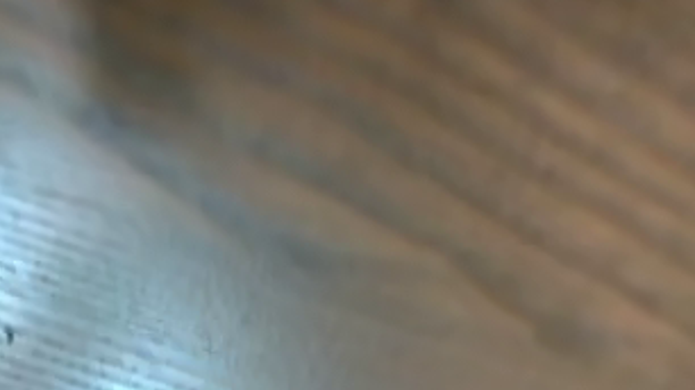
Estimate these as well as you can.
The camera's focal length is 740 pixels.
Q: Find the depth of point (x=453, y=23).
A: 17 cm
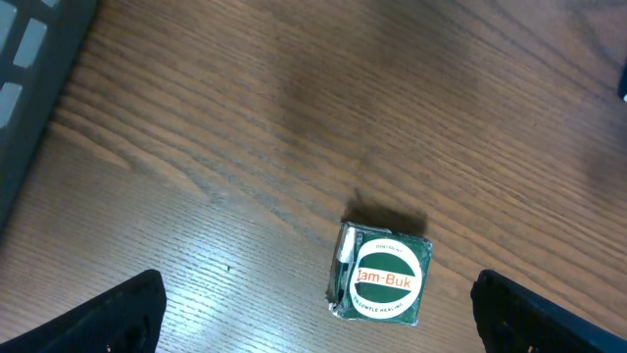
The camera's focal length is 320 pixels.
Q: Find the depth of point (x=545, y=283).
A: 26 cm
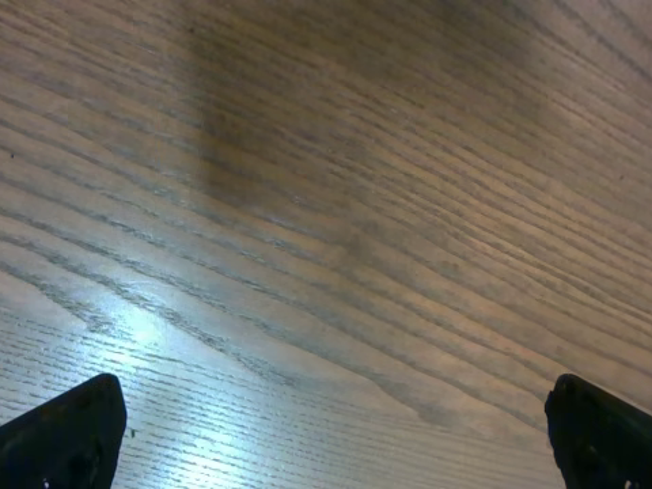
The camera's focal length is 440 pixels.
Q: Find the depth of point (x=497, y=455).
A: 24 cm
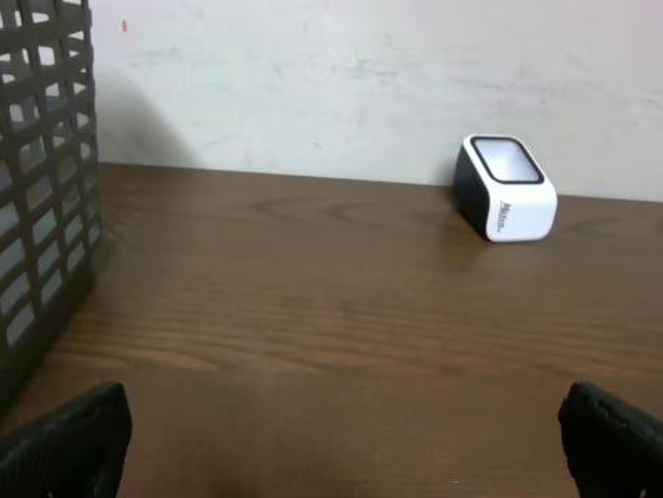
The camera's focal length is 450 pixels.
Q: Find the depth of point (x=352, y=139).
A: 59 cm
